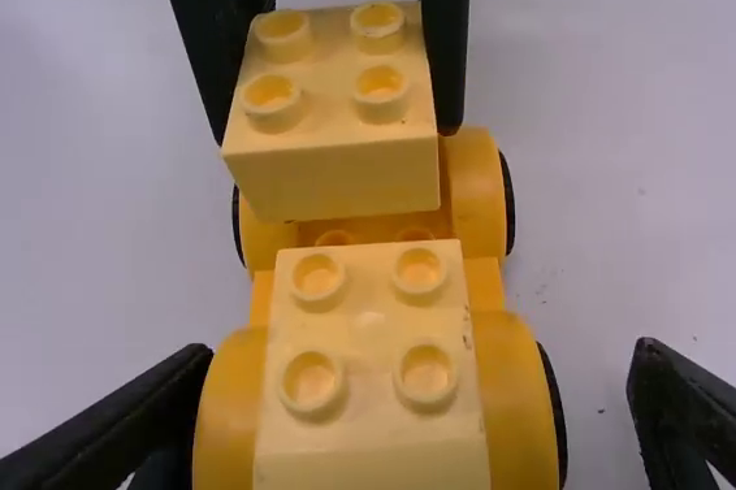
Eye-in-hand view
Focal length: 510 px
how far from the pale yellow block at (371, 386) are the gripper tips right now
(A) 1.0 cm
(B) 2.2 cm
B
